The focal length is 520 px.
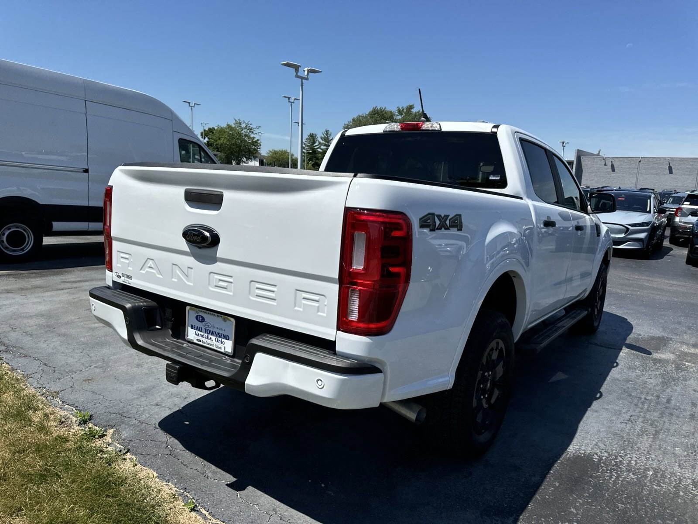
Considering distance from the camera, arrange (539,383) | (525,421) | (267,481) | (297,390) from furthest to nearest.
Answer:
1. (539,383)
2. (525,421)
3. (267,481)
4. (297,390)

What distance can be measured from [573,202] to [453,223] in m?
2.94

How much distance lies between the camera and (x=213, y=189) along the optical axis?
2621mm

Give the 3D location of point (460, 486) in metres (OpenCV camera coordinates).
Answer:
(0.62, 1.25, 2.88)

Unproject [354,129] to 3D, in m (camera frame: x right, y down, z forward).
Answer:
(0.04, -1.13, 4.41)

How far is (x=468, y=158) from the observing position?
12.7ft

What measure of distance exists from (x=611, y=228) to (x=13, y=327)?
1328cm

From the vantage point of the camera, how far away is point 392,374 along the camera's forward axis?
232 cm

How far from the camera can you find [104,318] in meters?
3.13

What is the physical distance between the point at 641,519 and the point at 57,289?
6.85 metres

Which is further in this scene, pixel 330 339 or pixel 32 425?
pixel 32 425

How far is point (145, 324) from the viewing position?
9.74 ft

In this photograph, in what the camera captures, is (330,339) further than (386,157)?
No

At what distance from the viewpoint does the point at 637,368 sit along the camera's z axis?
16.3 feet

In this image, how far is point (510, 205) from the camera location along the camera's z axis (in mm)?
3168

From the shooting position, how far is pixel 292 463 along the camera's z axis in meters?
3.01

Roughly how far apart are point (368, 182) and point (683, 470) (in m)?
2.72

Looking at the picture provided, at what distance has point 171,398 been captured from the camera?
3.79m

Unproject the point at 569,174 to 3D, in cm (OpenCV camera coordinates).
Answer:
(216, -86, 507)

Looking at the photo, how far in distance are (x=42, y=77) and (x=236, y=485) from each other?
826cm

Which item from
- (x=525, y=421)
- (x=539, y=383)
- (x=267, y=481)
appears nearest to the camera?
(x=267, y=481)

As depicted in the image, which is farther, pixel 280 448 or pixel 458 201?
pixel 280 448

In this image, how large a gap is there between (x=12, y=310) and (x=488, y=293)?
5.22 meters
